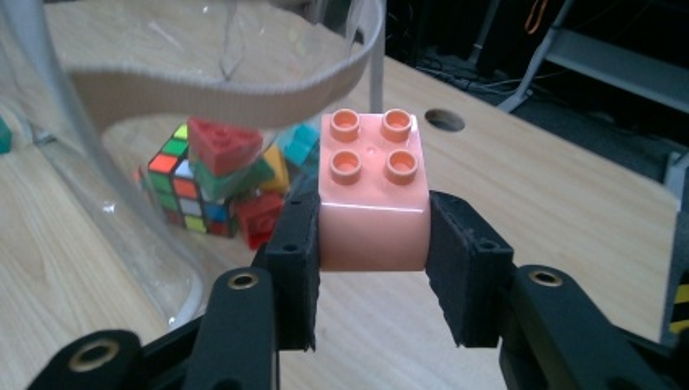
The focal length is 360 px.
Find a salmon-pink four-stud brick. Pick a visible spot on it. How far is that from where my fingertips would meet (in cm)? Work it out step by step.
Where the fingertips would meet: pixel (372, 215), depth ≈ 11.2 cm
Salmon-pink four-stud brick: pixel (374, 186), depth ≈ 8.8 cm
Ahead = object depth - fingertip depth = 8.8 - 11.2 = -2.4 cm
Right of the fingertips ≈ -0.1 cm
Down from the fingertips ≈ -0.9 cm
Distance = sqrt(ahead^2 + right^2 + down^2) = sqrt((-2.4)^2 + (-0.1)^2 + (-0.9)^2) = 2.6 cm
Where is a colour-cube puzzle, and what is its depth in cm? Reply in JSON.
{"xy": [179, 186], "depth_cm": 23.3}
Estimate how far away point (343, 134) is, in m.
0.093
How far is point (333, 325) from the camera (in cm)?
23.1
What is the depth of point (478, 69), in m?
1.977
